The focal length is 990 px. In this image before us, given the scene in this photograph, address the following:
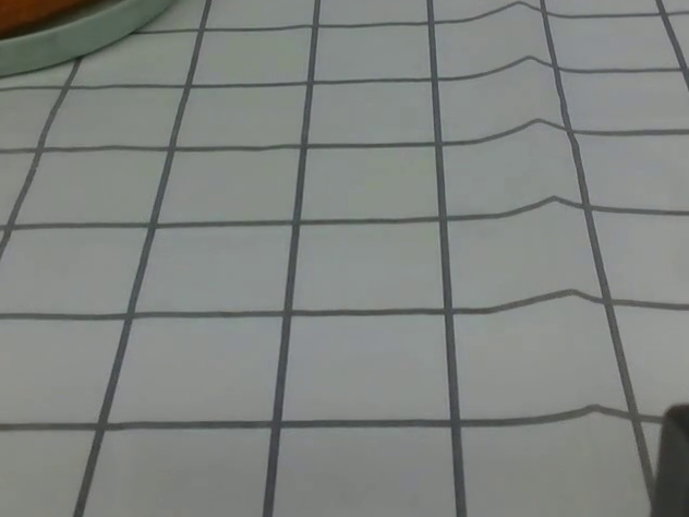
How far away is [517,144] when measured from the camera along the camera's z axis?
0.339 m

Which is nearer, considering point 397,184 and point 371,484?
point 371,484

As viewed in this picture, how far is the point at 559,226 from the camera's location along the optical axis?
310mm

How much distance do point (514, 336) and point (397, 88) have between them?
0.126 meters

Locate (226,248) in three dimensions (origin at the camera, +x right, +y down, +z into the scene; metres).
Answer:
(-0.038, -0.003, 0.314)

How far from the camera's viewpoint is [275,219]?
12.68 inches

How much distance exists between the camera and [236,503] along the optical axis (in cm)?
24.9

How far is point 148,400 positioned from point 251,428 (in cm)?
3.1

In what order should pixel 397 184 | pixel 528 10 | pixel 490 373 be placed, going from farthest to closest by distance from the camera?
pixel 528 10, pixel 397 184, pixel 490 373

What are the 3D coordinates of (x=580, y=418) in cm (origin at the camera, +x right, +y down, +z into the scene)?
(6.1, 4.2, 25.9)

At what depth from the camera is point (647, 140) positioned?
1.106ft

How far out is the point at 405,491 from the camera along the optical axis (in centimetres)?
24.8

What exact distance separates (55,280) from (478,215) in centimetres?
13.5

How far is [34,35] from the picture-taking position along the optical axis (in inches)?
14.82

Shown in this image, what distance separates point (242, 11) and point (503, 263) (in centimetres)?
18.1

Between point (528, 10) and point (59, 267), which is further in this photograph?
point (528, 10)

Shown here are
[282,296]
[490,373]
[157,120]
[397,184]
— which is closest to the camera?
[490,373]

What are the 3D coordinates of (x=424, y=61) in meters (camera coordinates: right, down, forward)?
(0.031, -0.076, 0.380)

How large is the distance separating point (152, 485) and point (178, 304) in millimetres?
62

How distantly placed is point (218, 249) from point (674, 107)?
16.7 cm

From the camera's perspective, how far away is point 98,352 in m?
0.287

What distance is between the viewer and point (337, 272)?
30.3 cm
